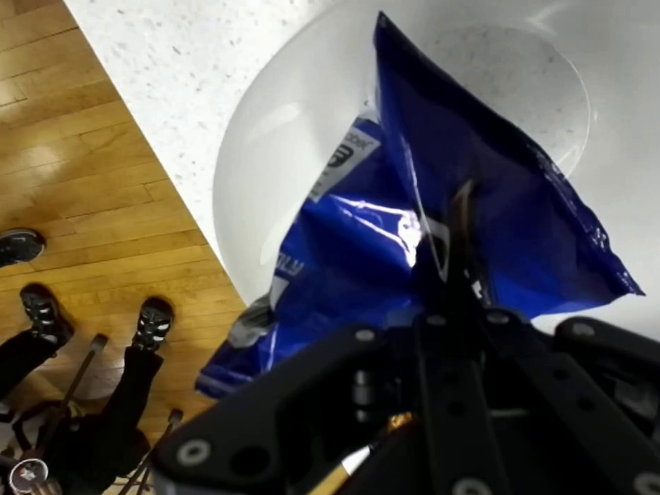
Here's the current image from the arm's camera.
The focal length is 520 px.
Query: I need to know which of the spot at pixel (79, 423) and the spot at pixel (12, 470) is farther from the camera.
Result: spot at pixel (79, 423)
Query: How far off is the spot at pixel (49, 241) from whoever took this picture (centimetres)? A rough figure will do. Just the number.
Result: 166
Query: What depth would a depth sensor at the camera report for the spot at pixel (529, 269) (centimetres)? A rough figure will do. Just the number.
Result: 14
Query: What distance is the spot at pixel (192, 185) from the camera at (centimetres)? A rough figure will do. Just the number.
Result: 28
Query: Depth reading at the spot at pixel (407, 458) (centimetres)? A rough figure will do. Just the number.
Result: 9
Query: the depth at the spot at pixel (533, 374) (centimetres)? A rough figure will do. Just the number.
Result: 10
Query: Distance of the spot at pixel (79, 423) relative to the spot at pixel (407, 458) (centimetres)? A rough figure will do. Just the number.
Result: 206
